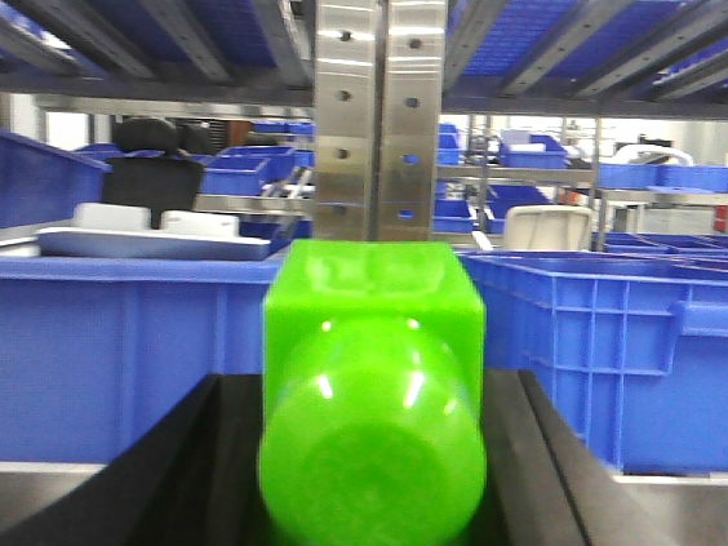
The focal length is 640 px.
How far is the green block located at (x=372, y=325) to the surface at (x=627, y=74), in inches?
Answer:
I'd say 44.1 in.
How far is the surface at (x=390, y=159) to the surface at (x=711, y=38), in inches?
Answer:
I'd say 25.1 in.
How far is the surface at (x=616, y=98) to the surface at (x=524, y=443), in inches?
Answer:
I'd say 49.9 in.
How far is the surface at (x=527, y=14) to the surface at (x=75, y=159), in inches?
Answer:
I'd say 28.7 in.
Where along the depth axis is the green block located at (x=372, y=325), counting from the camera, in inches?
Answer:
Around 3.5 in.
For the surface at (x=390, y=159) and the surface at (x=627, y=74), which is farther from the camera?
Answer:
The surface at (x=627, y=74), it's more distant.
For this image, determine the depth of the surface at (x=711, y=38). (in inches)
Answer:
Around 36.3 in.
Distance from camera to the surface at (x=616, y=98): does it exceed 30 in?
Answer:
yes
